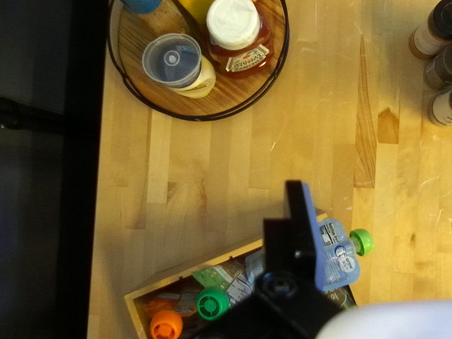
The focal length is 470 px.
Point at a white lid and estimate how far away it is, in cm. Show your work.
Position in the image: (234, 15)
Edge pixels: (208, 29), (258, 14)
Size in the image = √((258 − 208)² + (29 − 14)²) = 52 px
Actual size ≈ 5.2 cm
Depth = focal length × actual size ÷ size in the image = 470 × 5.2 ÷ 52 = 47.0 cm
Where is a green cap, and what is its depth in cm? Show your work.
Position in the image: (213, 300)
Edge pixels: (199, 314), (223, 291)
Size in the image = √((223 − 199)² + (314 − 291)²) = 33 px
Actual size ≈ 3.4 cm
Depth = focal length × actual size ÷ size in the image = 470 × 3.4 ÷ 33 = 48.4 cm
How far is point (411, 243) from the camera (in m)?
0.621
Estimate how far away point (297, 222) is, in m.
0.122
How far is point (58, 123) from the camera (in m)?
0.835
